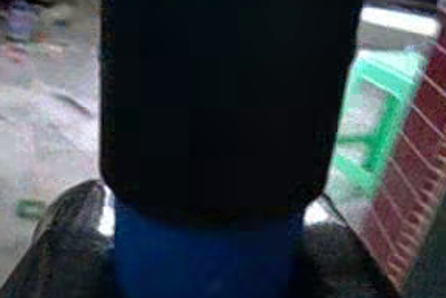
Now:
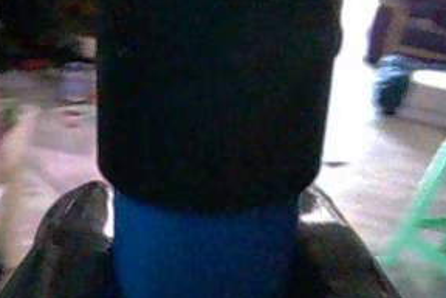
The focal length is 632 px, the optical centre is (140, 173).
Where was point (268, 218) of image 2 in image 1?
on the gripper
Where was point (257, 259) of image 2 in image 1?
on the gripper
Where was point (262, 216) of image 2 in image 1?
on the gripper
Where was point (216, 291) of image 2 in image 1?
on the gripper
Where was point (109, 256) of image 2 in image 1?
on the gripper
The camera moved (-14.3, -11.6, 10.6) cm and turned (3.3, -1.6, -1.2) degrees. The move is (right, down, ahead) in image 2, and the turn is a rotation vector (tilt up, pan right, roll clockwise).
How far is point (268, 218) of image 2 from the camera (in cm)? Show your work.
Same point in image 1: it moves with the camera, so can't triangulate
Estimated depth ≈ 6.4 cm
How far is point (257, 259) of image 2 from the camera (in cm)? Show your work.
Same point in image 1: it moves with the camera, so can't triangulate
Estimated depth ≈ 6.5 cm
